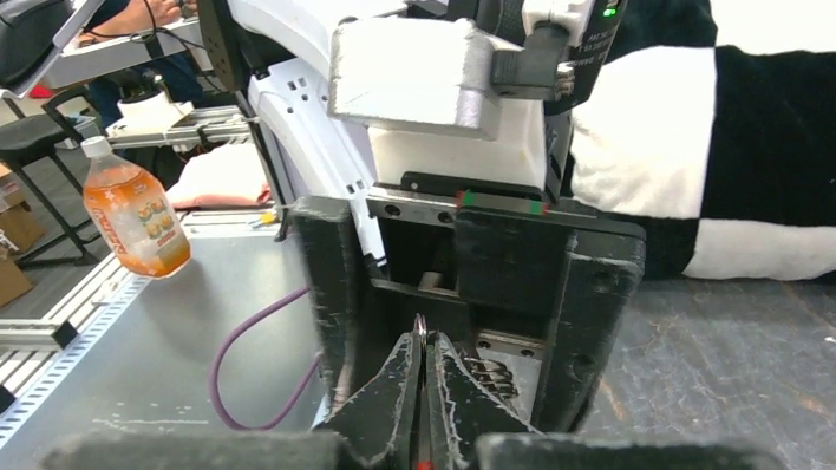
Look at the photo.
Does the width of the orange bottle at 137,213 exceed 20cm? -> no
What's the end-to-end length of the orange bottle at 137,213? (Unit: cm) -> 20.3
